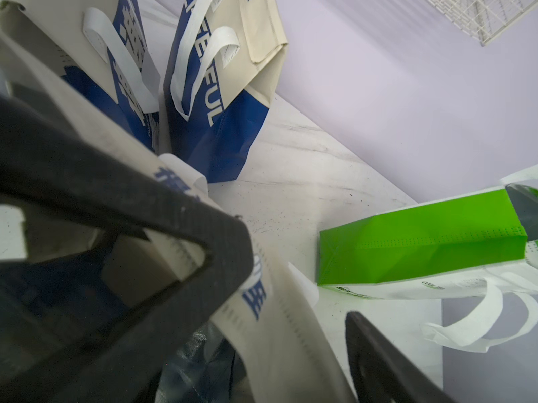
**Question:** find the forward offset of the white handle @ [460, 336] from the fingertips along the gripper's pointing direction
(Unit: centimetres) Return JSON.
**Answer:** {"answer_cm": 8.8}

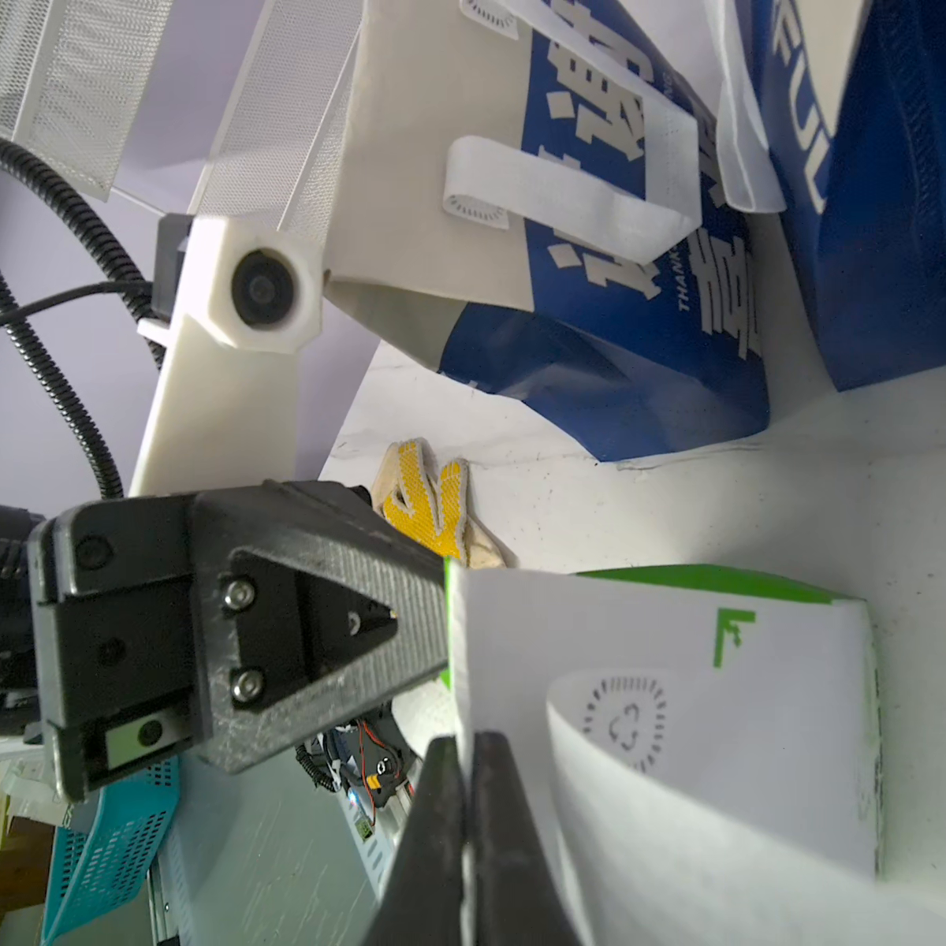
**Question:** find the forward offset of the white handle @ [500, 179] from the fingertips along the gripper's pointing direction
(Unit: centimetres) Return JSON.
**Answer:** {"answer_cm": 17.0}

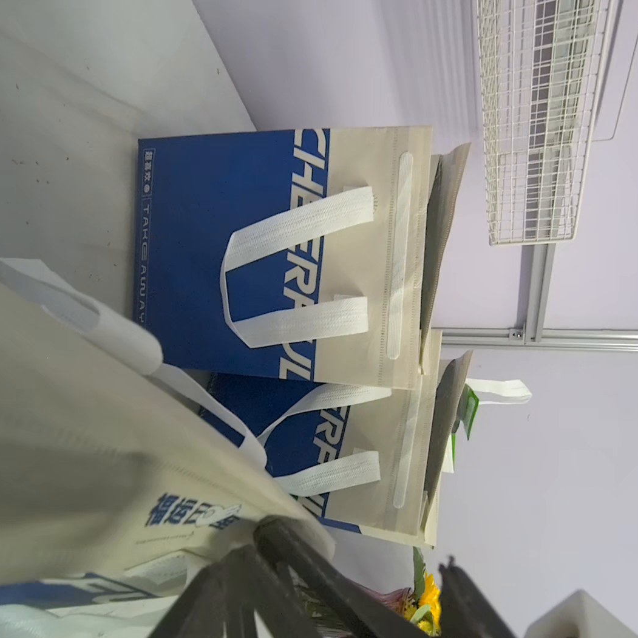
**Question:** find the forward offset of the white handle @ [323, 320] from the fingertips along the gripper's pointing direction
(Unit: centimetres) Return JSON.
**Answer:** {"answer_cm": 22.7}

